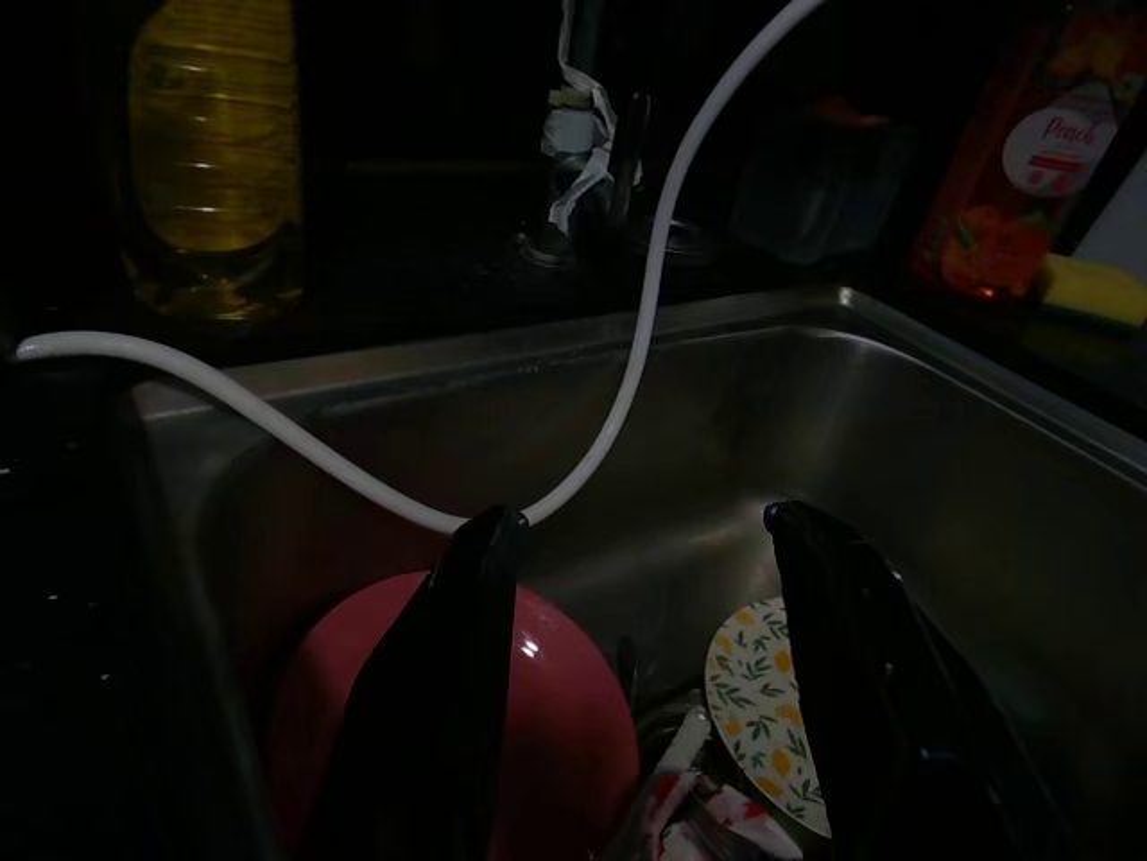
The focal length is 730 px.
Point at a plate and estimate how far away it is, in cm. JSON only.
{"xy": [750, 682], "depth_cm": 50.0}
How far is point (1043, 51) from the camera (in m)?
0.472
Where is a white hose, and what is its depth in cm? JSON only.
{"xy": [54, 345], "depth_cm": 29.9}
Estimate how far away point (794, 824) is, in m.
0.420
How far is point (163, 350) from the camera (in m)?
0.312
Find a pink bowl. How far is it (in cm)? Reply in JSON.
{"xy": [567, 788], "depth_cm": 40.9}
